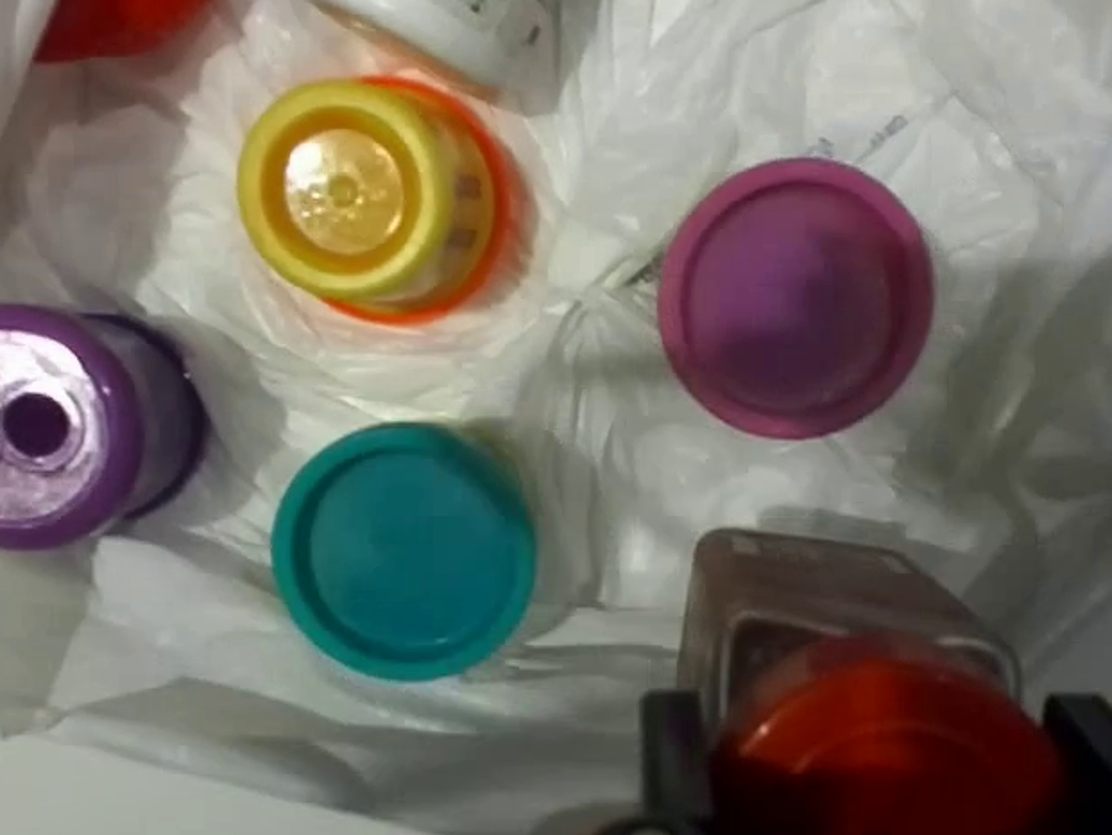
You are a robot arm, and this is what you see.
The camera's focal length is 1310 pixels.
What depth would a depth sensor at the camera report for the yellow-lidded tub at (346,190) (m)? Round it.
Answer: 0.23m or so.
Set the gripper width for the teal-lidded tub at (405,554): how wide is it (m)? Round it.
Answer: Approximately 0.05m.
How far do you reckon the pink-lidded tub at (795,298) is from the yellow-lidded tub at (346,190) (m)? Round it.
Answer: Estimated: 0.08m.
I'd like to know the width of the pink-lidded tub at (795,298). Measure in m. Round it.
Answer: Just about 0.05m.
